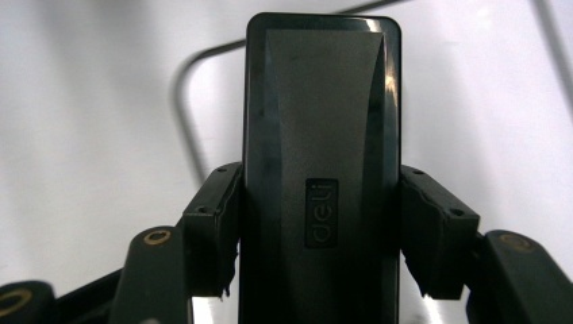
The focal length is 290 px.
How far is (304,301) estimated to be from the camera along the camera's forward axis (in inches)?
3.02

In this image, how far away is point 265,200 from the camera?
7.8cm

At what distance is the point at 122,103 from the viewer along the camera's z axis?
0.118 m

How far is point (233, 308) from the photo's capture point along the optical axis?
102 millimetres

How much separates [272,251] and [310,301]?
1.6 centimetres

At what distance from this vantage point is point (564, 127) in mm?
127

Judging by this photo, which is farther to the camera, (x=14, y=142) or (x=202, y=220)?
(x=14, y=142)

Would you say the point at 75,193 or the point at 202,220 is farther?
the point at 75,193

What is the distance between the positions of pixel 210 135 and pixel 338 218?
64mm

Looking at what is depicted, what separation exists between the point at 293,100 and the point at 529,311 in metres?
0.063

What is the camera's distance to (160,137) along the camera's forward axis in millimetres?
118

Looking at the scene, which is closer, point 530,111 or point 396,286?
point 396,286

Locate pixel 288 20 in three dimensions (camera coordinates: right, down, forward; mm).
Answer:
(1, -38, 80)

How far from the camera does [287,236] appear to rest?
0.077 m

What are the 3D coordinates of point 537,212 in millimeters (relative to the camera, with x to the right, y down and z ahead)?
(108, 22, 125)

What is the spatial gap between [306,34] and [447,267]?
0.067 meters

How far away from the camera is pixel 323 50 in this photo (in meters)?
0.080

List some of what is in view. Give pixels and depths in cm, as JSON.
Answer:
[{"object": "black box", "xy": [323, 168], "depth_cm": 7.8}]
